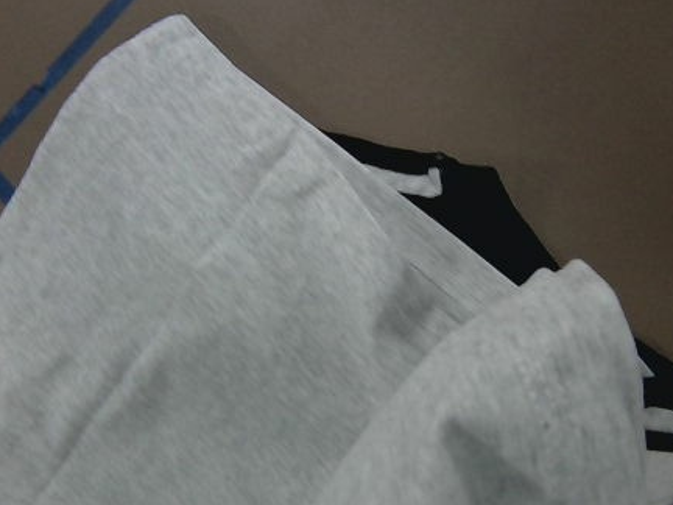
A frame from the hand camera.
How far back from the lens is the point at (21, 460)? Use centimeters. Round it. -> 35 cm.
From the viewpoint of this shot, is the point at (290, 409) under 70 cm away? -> Yes.
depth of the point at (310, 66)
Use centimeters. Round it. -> 35 cm.
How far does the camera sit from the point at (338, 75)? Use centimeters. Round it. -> 34 cm.
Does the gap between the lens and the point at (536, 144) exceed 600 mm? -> No.
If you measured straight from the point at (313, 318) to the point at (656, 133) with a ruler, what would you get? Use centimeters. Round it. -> 17 cm.
